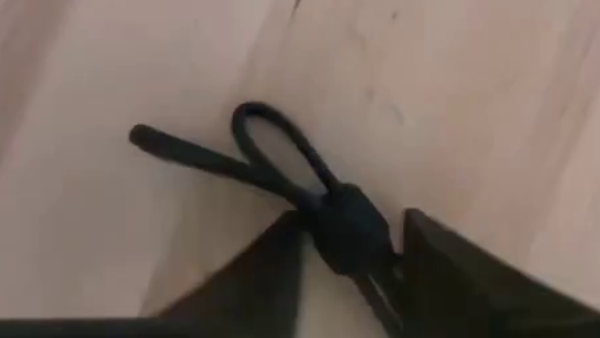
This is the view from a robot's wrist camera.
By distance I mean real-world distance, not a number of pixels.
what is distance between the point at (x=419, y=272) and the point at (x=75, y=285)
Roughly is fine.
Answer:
About 7 cm
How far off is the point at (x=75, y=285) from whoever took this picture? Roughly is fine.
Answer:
About 9 cm
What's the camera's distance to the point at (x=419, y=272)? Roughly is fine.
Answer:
About 9 cm
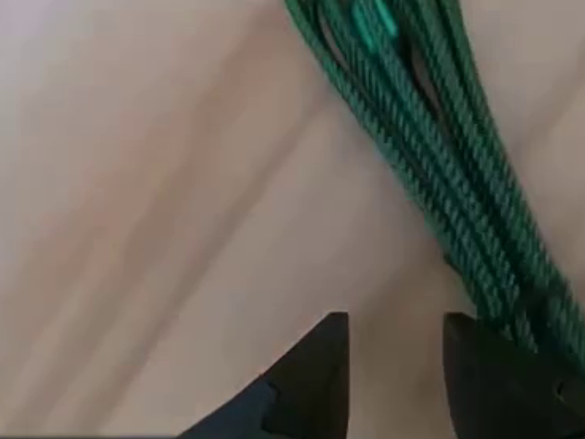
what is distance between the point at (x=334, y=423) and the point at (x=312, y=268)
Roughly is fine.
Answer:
About 4 cm
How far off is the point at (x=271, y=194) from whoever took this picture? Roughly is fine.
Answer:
About 12 cm
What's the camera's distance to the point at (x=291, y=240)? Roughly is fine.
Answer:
About 12 cm
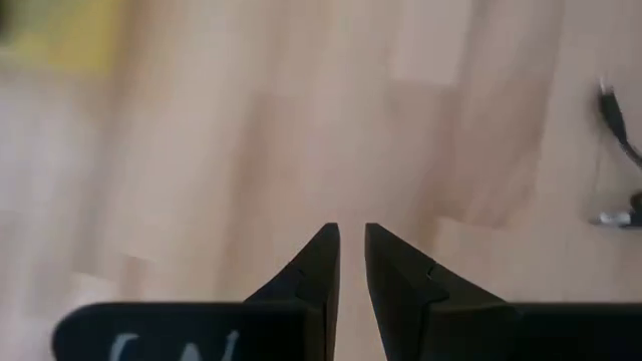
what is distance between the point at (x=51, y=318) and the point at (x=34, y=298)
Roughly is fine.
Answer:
About 3 cm
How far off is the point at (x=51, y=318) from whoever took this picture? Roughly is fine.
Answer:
About 28 cm
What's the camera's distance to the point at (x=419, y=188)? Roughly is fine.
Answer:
About 20 cm
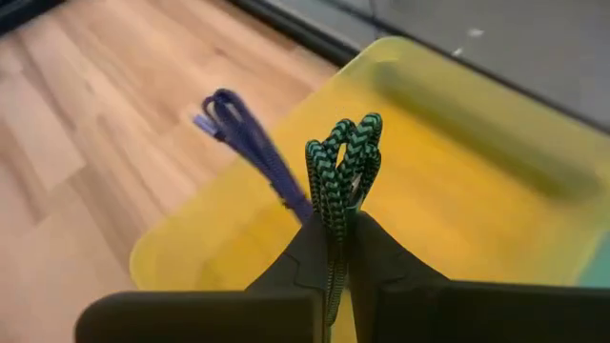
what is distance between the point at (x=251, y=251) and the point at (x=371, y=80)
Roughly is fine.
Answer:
About 18 cm
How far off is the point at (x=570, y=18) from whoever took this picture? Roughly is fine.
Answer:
About 34 cm
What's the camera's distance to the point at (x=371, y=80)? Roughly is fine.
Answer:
About 27 cm
